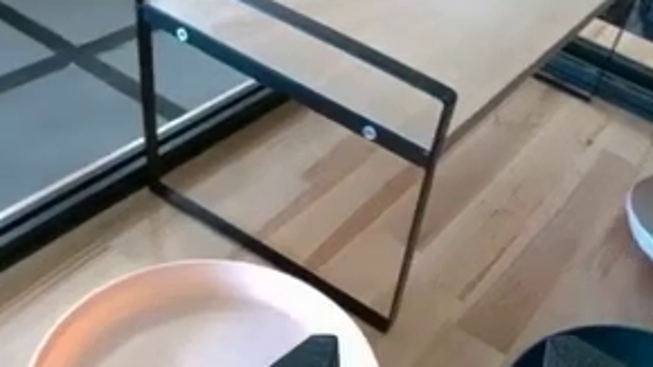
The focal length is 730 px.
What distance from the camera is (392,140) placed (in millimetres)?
373

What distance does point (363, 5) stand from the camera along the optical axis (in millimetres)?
481

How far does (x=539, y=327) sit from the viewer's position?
18.86 inches

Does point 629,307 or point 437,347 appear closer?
point 437,347

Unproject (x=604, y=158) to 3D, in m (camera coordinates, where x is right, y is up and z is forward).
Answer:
(0.255, 0.023, 0.653)

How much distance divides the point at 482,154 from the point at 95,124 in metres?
1.60

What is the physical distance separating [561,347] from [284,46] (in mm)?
344

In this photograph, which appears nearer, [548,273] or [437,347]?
[437,347]

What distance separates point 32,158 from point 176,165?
1.48 metres

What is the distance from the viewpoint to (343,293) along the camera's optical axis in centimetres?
48.0

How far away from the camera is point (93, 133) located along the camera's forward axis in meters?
2.02

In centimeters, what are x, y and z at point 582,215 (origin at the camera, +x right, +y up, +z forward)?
(21.0, -2.6, 58.4)

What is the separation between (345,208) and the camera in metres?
0.55

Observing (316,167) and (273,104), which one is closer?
(316,167)

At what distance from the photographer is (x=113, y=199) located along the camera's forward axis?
20.37 inches

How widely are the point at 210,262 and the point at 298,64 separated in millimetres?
140

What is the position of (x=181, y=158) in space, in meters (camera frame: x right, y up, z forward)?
(-0.107, 0.018, 0.560)

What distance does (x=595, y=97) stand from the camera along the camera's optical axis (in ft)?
2.44

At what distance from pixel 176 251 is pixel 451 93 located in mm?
234

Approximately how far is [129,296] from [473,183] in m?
0.29

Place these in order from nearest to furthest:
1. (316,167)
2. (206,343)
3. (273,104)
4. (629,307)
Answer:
(206,343), (629,307), (316,167), (273,104)

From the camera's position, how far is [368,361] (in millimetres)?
415

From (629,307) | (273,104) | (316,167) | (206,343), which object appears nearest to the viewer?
(206,343)
